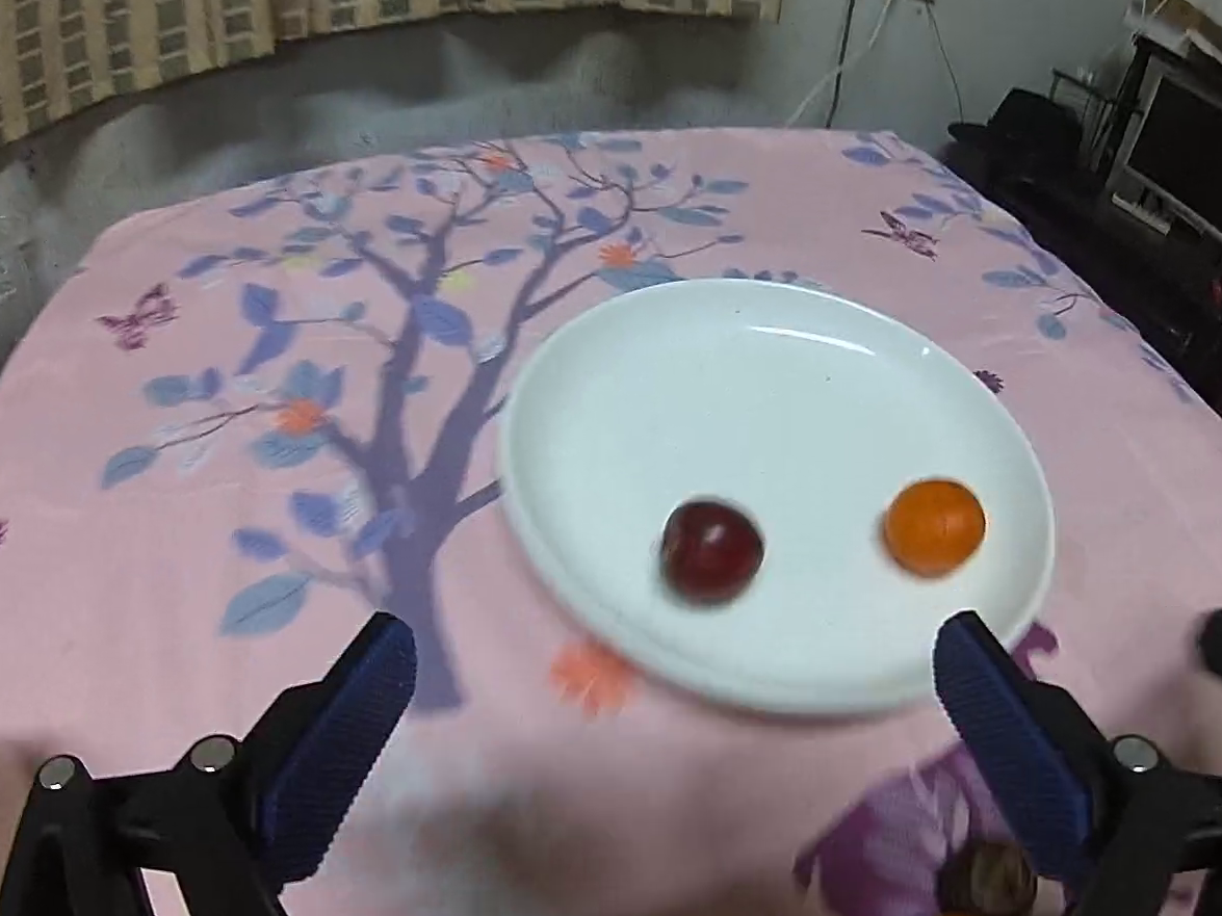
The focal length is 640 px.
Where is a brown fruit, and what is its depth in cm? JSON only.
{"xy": [989, 878], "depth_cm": 16.1}
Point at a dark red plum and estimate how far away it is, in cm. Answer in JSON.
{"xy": [712, 548], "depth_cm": 22.6}
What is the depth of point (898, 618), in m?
0.25
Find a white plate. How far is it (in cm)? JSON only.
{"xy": [786, 382], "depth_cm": 34.8}
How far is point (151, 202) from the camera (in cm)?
74.2
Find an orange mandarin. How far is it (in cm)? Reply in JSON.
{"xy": [935, 526], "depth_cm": 24.7}
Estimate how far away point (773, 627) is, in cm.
24.0
